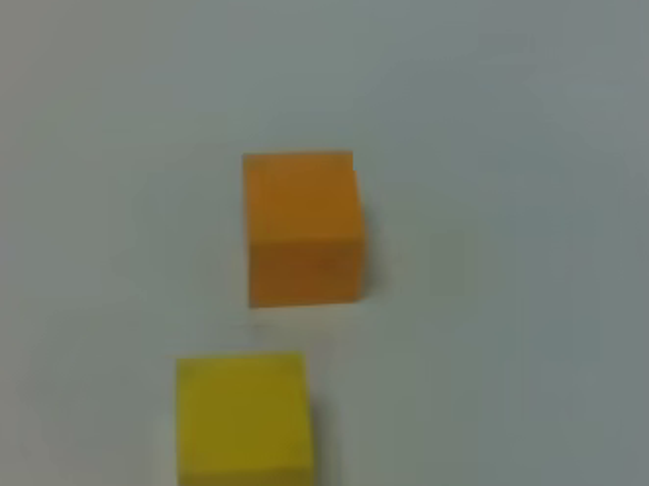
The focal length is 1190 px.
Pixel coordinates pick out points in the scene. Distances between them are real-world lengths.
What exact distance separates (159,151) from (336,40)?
0.336 feet

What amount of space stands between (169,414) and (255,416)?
0.054 meters

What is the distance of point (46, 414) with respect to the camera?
40.2 cm

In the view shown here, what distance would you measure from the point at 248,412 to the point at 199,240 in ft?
0.357

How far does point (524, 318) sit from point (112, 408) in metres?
0.153

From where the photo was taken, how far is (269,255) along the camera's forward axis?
1.351 ft

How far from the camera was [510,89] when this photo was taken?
0.521 metres

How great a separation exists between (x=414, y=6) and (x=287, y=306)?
183 millimetres

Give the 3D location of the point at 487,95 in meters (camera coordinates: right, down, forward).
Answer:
(0.071, -0.064, 0.517)

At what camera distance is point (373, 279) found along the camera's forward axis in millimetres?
449

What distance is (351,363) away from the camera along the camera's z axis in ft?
1.390

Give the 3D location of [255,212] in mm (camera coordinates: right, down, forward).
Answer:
(-24, -11, 413)

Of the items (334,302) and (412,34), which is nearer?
(334,302)

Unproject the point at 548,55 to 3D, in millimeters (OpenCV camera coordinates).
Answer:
(100, -84, 537)

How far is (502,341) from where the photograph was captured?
1.423 feet

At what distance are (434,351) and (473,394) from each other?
0.022 metres

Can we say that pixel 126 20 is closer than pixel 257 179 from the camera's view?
No

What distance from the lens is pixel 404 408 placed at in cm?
41.3

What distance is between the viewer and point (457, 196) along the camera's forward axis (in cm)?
47.9

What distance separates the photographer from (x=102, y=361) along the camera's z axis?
41.7 cm

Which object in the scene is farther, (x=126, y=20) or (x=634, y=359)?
(x=126, y=20)
